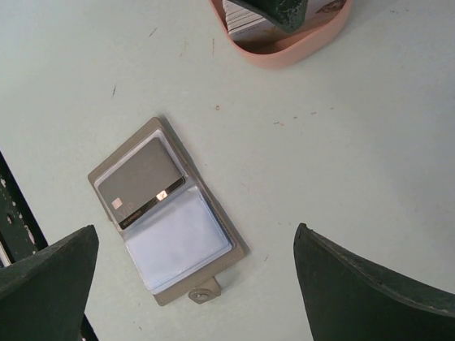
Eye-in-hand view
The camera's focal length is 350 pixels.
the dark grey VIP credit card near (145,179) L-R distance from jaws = 49 mm left
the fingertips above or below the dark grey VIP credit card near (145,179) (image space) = below
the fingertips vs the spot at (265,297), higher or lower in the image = higher
